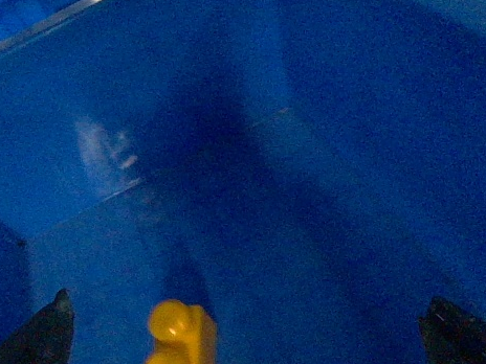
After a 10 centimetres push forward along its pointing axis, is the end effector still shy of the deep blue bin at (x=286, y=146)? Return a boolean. true
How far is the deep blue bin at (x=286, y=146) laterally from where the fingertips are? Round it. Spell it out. right: seven centimetres
